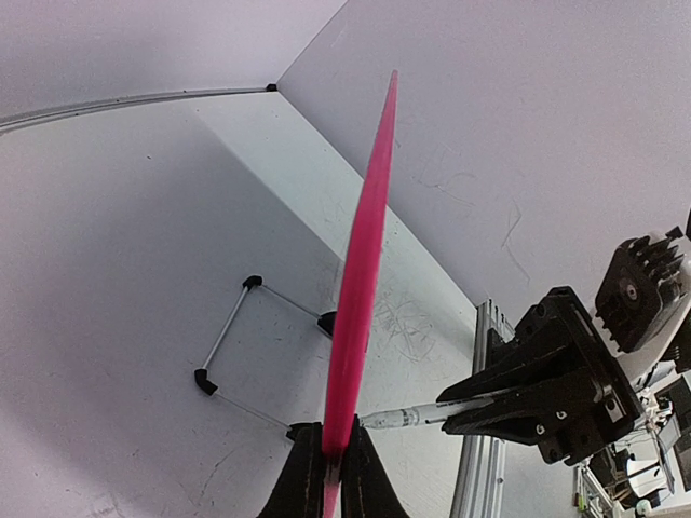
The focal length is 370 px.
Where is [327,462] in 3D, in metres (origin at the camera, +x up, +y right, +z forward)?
(-0.049, -0.002, 0.076)

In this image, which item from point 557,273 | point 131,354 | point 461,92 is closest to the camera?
point 131,354

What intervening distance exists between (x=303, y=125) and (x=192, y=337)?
0.58m

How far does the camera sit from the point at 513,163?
708mm

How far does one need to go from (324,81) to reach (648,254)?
2.624ft

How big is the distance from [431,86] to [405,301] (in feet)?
1.49

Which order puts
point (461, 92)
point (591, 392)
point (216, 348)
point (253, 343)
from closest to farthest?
point (591, 392)
point (216, 348)
point (253, 343)
point (461, 92)

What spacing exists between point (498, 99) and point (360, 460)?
2.535 feet

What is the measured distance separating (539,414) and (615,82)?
29.68 inches

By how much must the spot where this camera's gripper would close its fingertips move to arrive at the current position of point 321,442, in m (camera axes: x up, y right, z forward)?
(0.006, -0.004, -0.014)

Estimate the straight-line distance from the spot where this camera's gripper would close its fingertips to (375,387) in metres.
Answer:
0.38

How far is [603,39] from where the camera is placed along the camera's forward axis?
0.53 metres

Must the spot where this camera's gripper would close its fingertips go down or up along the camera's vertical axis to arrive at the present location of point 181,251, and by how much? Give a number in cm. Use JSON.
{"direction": "up", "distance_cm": 5.2}

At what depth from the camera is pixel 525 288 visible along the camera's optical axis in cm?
79.8

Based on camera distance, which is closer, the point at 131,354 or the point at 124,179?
the point at 131,354

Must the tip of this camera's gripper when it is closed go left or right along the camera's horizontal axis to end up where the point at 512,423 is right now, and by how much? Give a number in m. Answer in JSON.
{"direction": "right", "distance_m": 0.099}

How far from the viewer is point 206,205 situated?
1.441 ft

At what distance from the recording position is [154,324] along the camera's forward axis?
0.30 meters

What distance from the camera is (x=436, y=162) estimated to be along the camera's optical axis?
2.527ft

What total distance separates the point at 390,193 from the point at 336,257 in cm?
32.7

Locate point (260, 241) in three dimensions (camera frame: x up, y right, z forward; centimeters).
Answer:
(1.4, -9.8, 47.0)

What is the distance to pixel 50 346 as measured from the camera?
0.22 m

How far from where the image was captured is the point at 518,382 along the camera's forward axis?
0.17 metres

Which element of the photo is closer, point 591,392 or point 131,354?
point 591,392

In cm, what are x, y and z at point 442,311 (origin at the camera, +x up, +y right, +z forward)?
(-11.6, 20.9, 69.8)

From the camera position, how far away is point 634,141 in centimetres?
57.7

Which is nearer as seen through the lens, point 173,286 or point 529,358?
point 529,358
